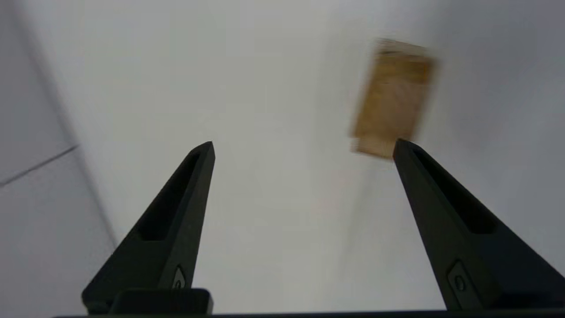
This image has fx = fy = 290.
> 0.016 meters of clearance, enough for the block at pixel (393, 97)? Format: JSON
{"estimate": false}
> How big is the block at pixel (393, 97) along its longest side? I need it in m. Round it. Format: JSON
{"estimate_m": 0.07}
